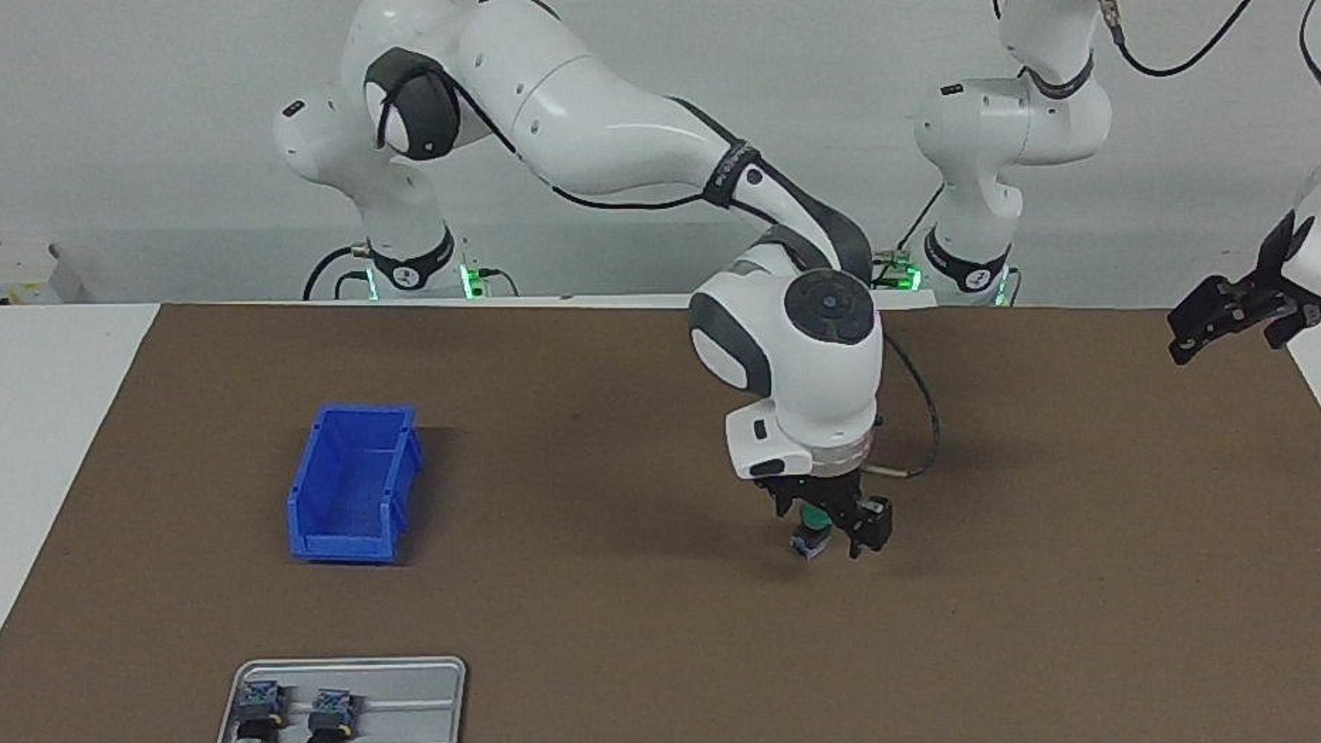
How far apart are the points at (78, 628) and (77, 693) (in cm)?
7.8
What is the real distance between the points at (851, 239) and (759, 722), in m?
0.482
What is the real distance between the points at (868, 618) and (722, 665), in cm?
17.3
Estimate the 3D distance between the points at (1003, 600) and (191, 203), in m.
1.751
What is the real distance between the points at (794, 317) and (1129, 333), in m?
0.780
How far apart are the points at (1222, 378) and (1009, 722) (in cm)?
62.3
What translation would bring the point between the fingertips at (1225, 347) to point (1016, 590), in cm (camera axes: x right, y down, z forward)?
-10.5, 24.2, 21.1
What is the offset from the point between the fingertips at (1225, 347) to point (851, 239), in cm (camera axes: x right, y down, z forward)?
-33.4, -9.1, -1.6
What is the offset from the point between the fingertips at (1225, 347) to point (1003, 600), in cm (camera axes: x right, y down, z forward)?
-12.2, 25.3, 20.4
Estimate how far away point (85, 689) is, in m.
0.899
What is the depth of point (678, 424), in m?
1.120
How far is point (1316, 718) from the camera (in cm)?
90.9
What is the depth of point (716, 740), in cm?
88.3
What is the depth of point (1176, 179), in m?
1.853
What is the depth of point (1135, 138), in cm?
176.7
